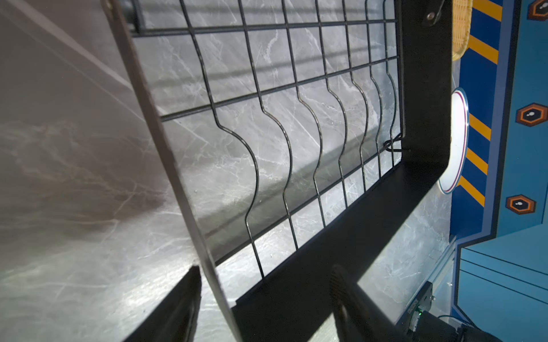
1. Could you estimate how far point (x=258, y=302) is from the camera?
13.0 cm, roughly.
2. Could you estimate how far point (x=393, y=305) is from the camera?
35.8 cm, roughly.
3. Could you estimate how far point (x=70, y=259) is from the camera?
10.3 cm, roughly.
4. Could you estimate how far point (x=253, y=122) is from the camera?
15.2 cm, roughly.
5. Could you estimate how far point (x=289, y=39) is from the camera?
16.1 cm, roughly.
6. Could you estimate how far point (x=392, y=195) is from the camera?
19.9 cm, roughly.
